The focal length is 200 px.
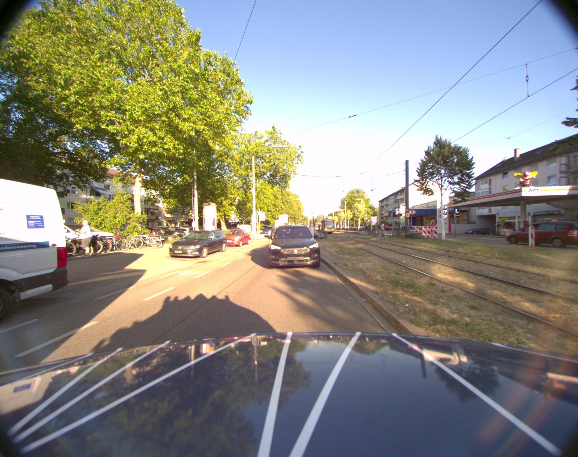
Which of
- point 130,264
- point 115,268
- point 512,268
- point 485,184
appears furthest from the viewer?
point 485,184

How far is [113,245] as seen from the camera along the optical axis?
11136 millimetres

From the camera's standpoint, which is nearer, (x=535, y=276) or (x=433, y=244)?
(x=535, y=276)

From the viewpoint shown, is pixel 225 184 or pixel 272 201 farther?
pixel 272 201

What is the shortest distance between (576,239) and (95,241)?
2564 cm

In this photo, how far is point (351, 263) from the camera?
832 centimetres

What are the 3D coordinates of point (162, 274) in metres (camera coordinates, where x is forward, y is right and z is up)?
(7.79, -4.90, -1.67)

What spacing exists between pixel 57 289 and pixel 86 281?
278cm

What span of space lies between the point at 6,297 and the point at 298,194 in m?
76.2

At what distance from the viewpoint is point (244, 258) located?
36.9ft

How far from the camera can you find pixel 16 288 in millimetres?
3677

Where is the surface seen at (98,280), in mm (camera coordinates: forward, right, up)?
(6671, -6286, -1627)

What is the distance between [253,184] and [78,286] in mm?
19979

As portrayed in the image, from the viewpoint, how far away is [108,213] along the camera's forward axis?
52.9 ft

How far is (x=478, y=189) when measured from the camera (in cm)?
4382

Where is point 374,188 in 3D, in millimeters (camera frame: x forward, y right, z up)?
(22459, 9367, 4634)

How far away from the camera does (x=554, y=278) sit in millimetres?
5656

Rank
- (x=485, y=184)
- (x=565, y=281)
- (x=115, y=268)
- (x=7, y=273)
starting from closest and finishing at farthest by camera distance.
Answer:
1. (x=7, y=273)
2. (x=565, y=281)
3. (x=115, y=268)
4. (x=485, y=184)

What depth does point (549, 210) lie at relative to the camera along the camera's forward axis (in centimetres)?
3067

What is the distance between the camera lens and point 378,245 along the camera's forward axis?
15534 millimetres

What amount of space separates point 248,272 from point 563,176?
46446 mm

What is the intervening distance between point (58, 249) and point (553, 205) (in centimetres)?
4879

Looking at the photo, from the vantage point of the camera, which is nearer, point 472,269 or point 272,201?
point 472,269
